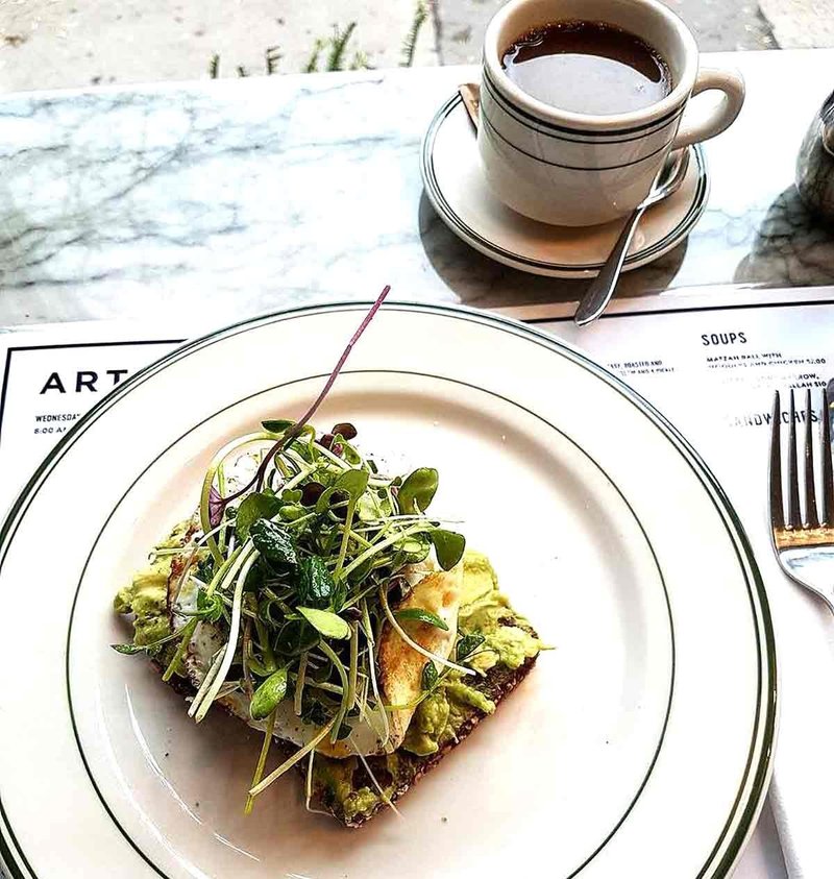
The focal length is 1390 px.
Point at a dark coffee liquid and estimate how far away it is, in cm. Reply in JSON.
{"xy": [587, 69], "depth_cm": 60.8}
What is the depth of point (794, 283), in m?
0.638
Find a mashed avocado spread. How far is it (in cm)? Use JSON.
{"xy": [428, 712], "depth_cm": 50.6}
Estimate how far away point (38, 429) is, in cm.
59.3
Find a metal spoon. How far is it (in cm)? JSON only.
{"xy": [626, 237], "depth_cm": 61.7}
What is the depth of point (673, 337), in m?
0.618
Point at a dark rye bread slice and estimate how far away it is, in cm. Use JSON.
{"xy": [407, 760], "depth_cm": 50.5}
